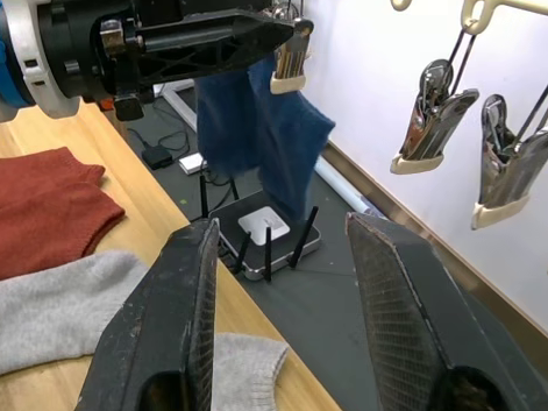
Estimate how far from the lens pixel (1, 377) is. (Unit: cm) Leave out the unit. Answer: 31.4
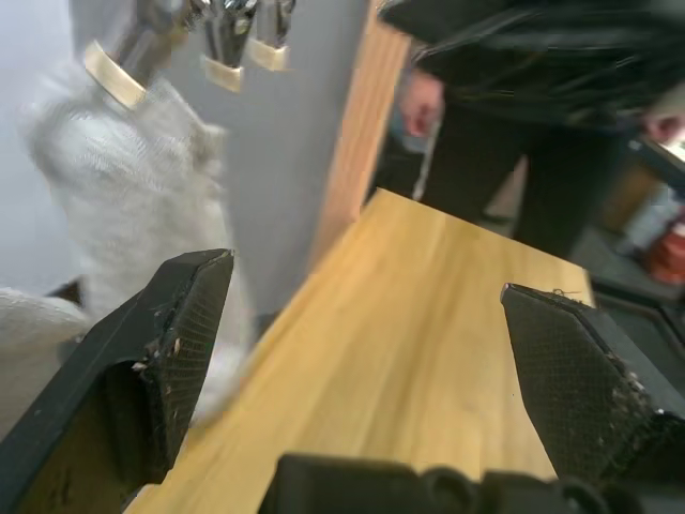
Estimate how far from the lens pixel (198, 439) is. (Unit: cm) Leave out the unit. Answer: 26.6
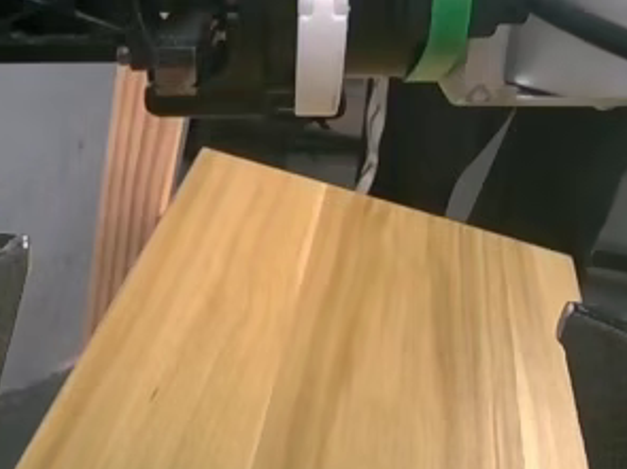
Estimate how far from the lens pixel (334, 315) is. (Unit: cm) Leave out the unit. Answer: 48.8
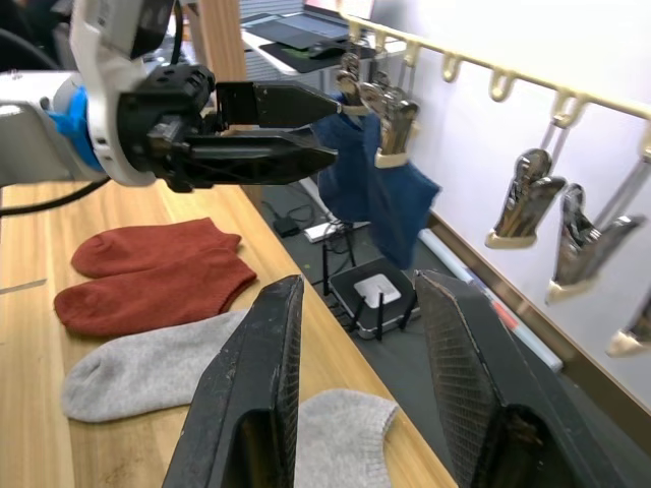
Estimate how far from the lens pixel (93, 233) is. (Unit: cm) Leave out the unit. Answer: 48.1
